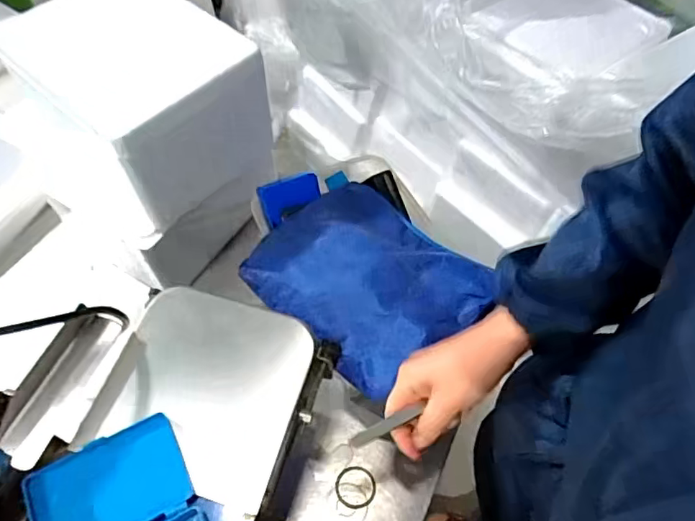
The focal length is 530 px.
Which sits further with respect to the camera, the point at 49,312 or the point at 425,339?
the point at 49,312

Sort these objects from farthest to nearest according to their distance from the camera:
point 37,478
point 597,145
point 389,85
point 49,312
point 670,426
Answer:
1. point 389,85
2. point 597,145
3. point 49,312
4. point 37,478
5. point 670,426

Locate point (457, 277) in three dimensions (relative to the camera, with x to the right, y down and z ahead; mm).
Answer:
(109, 17, 528)

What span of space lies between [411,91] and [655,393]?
0.96 metres

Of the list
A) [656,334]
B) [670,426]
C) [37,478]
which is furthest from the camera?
[37,478]

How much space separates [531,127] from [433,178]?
18.66 inches

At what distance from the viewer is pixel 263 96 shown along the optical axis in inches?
21.57

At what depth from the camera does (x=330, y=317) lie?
50.1cm

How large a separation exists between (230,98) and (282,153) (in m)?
1.36

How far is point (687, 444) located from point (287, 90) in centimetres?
189.5

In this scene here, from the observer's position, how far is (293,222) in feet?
1.88

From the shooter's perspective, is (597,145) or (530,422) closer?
(530,422)

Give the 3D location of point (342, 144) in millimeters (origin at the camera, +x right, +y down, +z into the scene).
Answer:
(-14, -303, 1383)

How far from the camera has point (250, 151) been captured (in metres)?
0.60

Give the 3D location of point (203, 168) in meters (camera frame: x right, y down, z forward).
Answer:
(-0.156, -0.099, 0.571)

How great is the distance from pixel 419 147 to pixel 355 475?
0.83m

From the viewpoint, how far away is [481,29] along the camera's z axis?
0.82 metres

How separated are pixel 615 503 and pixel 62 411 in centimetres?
55.9

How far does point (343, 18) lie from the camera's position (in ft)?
3.42

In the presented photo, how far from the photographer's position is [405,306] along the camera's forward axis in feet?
1.65

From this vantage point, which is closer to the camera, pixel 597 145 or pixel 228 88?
pixel 228 88

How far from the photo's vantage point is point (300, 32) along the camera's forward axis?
1.26 metres

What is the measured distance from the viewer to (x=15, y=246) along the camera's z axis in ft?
2.21
